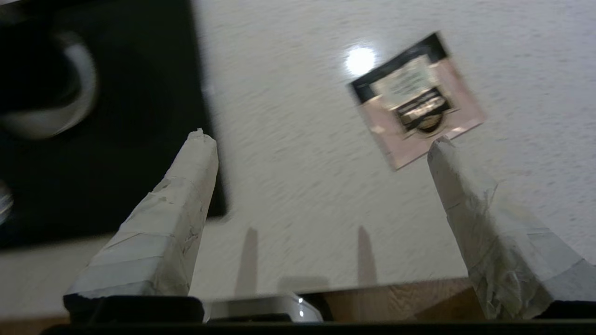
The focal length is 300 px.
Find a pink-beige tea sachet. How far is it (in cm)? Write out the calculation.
Position in the image: (416, 99)
Edges: (369, 129), (461, 75)
Apparent span = sqrt((461 - 369)**2 + (129 - 75)**2) = 107 px
Real span ~ 9.4 cm
Distance from the camera = focal length * real span / apparent span = 300 * 9.4 / 107 = 26.4 cm
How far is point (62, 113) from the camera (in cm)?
28.6
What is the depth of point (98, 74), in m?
0.295
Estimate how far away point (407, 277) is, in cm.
27.2
